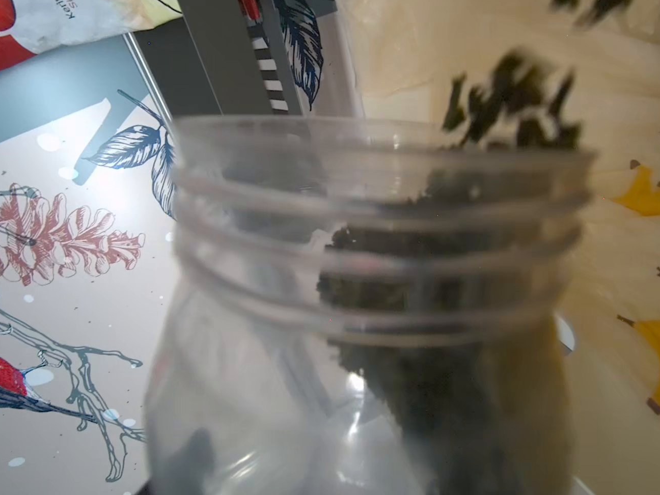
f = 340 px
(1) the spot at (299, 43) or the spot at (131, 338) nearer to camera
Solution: The spot at (299, 43).
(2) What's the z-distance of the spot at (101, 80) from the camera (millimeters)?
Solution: Roughly 335mm.
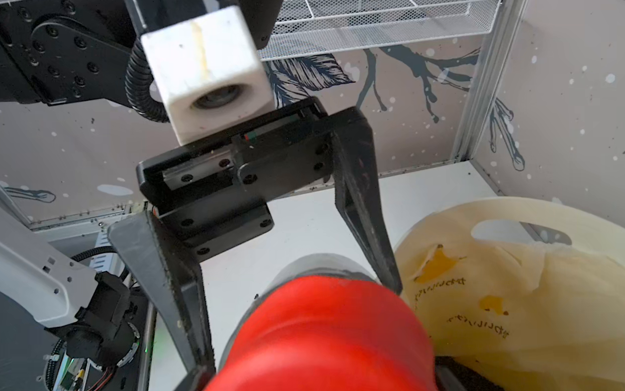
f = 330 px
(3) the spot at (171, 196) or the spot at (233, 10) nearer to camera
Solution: The spot at (233, 10).
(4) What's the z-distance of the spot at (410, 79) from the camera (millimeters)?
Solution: Roughly 708mm.
